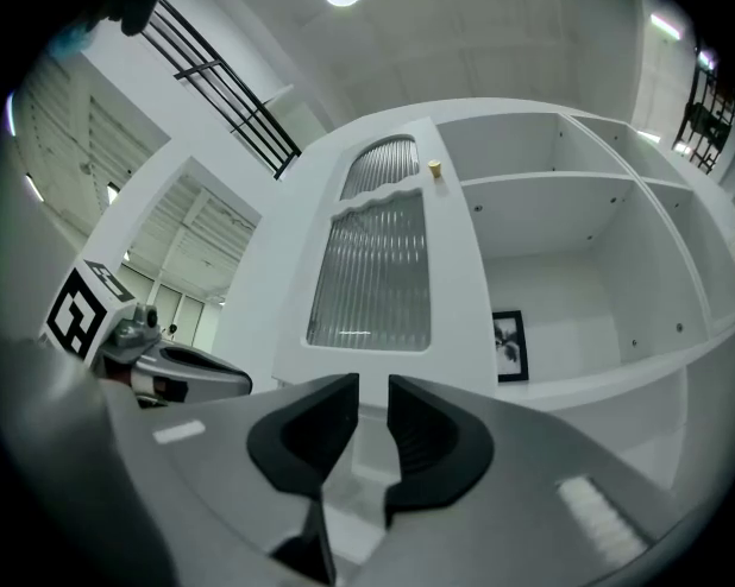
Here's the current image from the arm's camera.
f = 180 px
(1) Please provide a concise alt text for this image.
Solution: A fisheye view from a gripper facing a white cabinet with a ribbed-glass door and open shelves.
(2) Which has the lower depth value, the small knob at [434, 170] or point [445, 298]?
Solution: point [445, 298]
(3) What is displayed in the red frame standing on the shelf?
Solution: The frame is black, not red; it holds a black-and-white picture.
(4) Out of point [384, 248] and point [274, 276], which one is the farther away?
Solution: point [274, 276]
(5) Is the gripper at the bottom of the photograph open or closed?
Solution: Slightly open
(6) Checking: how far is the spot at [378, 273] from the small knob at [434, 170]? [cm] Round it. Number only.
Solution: 19
